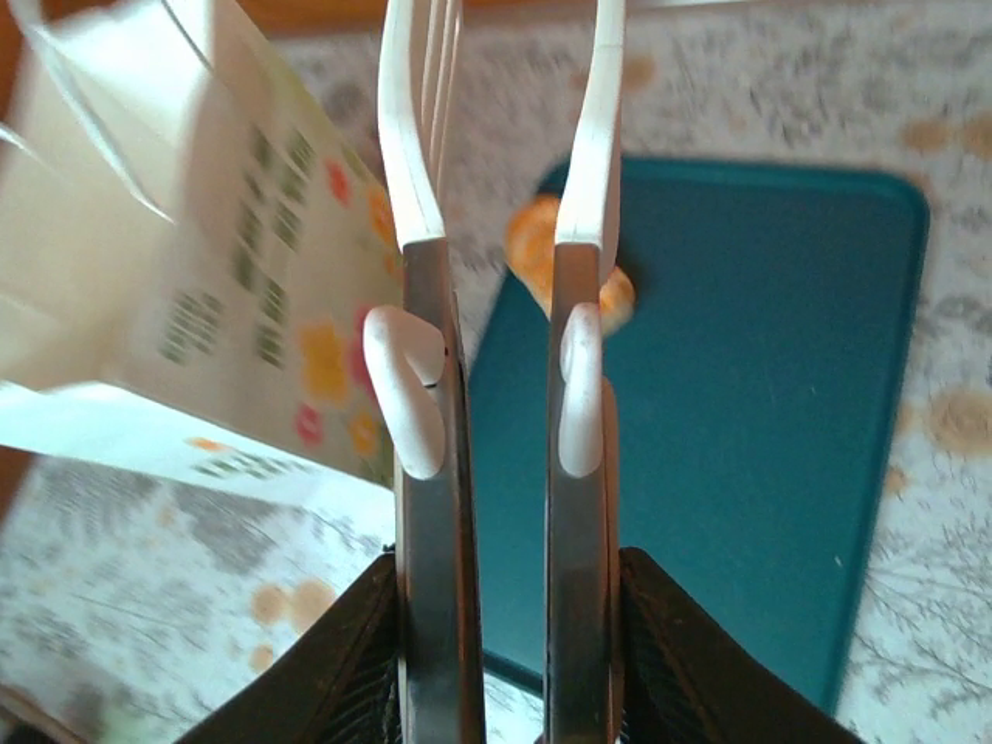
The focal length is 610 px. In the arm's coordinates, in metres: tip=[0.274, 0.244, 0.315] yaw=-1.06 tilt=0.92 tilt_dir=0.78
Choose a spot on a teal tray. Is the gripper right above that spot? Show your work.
Teal tray: at (755, 363)
Where the gripper would land: (510, 579)
Error right in the image ≈ 0.066 m
Error up in the image ≈ 0.150 m
Image right, in the arm's axes = (cos(yaw), sin(yaw)) = (cos(-1.06), sin(-1.06)) = (0.489, -0.872)
Image up, in the arm's axes = (-sin(yaw), cos(yaw)) = (0.872, 0.489)
Move = error right × image right + error up × image up = 0.066 × (0.489, -0.872) + 0.150 × (0.872, 0.489) = (0.163, 0.016) m
Target = tip + move = (0.274, 0.244) + (0.163, 0.016) = (0.437, 0.260) m
Length of the move = √(0.163² + 0.016²) = 0.164 m
Lined up (within 0.02 m)? 0.164 ≥ 0.02, so no
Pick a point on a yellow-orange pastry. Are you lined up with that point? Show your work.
Yellow-orange pastry: at (532, 225)
Where the gripper would land: (510, 579)
Error right in the image ≈ -0.064 m (measured in the arm's xy plane; from this camera angle, the point appears right of the landing spot)
Error up in the image ≈ 0.260 m
Image right, in the arm's axes = (cos(yaw), sin(yaw)) = (cos(-1.06), sin(-1.06)) = (0.489, -0.872)
Image up, in the arm's axes = (-sin(yaw), cos(yaw)) = (0.872, 0.489)
Move = error right × image right + error up × image up = -0.064 × (0.489, -0.872) + 0.260 × (0.872, 0.489) = (0.195, 0.183) m
Target = tip + move = (0.274, 0.244) + (0.195, 0.183) = (0.469, 0.427) m
Length of the move = √(0.195² + 0.183²) = 0.267 m
Lined up (within 0.02 m)? 0.267 ≥ 0.02, so no
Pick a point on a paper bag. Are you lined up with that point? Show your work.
Paper bag: at (197, 244)
Where the gripper would land: (510, 579)
Error right in the image ≈ -0.152 m
Error up in the image ≈ 0.141 m
Image right, in the arm's axes = (cos(yaw), sin(yaw)) = (cos(-1.06), sin(-1.06)) = (0.489, -0.872)
Image up, in the arm's axes = (-sin(yaw), cos(yaw)) = (0.872, 0.489)
Move = error right × image right + error up × image up = -0.152 × (0.489, -0.872) + 0.141 × (0.872, 0.489) = (0.049, 0.201) m
Target = tip + move = (0.274, 0.244) + (0.049, 0.201) = (0.323, 0.445) m
Length of the move = √(0.049² + 0.201²) = 0.207 m
Lined up (within 0.02 m)? 0.207 ≥ 0.02, so no
